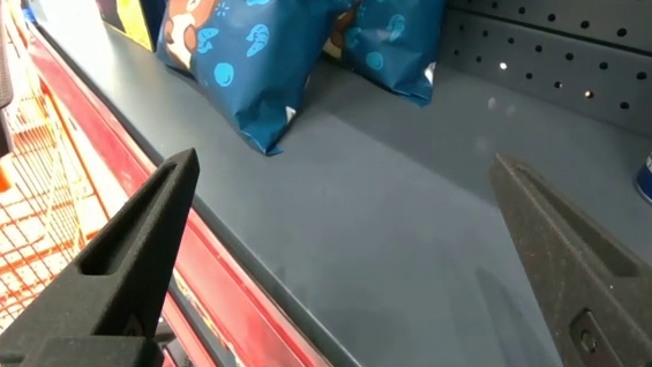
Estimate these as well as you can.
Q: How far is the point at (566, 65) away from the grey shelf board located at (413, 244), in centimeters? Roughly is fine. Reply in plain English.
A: The actual distance between the point at (566, 65) and the grey shelf board located at (413, 244) is close to 23 centimeters.
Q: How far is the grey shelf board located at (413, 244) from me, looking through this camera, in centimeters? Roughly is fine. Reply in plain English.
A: In camera coordinates, the grey shelf board located at (413, 244) has a depth of 22 centimeters.
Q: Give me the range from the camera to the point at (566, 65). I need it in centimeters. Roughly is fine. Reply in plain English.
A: In camera coordinates, the point at (566, 65) has a depth of 33 centimeters.
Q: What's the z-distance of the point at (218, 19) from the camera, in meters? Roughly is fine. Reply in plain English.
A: The depth of the point at (218, 19) is 0.25 meters.
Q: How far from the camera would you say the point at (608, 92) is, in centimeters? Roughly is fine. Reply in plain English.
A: The point at (608, 92) is at a depth of 32 centimeters.
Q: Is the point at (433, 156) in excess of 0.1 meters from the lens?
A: yes
